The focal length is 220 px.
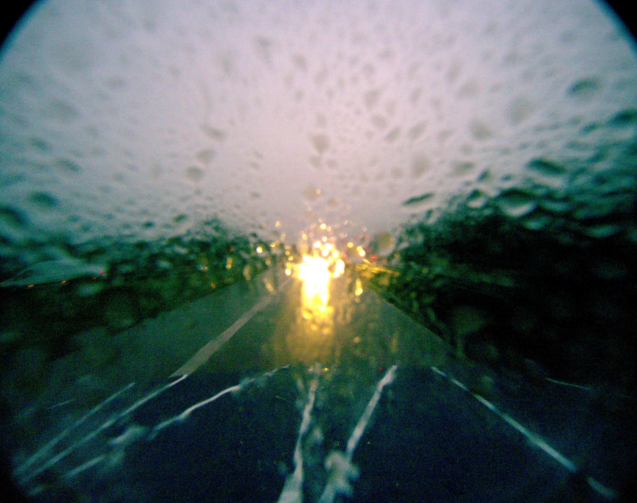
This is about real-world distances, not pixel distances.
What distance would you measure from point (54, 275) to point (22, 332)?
73.0 feet

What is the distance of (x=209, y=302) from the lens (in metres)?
8.24

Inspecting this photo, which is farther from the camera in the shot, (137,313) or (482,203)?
(482,203)

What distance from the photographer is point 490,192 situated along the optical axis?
36571mm

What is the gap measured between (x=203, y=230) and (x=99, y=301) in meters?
32.6

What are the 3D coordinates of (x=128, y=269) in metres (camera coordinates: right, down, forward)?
(-25.41, 1.99, 29.80)

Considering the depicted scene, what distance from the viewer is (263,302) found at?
25.3ft

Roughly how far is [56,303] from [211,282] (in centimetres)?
689

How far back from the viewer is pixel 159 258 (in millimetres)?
32750

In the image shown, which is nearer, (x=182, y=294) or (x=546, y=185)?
(x=182, y=294)

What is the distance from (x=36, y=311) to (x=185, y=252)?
27010mm

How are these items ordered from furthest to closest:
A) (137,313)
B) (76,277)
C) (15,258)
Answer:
(15,258) > (76,277) > (137,313)

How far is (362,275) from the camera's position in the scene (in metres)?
14.0

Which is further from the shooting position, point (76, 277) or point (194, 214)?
point (194, 214)

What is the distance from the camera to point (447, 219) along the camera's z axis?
3694 centimetres

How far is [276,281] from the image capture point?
13669 millimetres

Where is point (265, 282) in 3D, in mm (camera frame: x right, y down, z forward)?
(-3132, 1672, 12988)

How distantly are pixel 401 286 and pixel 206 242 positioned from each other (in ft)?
144

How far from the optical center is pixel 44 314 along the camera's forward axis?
7276 millimetres

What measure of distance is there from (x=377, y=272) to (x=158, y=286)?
1316 centimetres

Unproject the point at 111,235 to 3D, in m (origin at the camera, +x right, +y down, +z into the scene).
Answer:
(-31.31, -2.81, 33.71)

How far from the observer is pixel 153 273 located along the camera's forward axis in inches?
1093

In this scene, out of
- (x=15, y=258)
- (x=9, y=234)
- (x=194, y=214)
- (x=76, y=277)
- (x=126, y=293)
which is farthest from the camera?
(x=194, y=214)
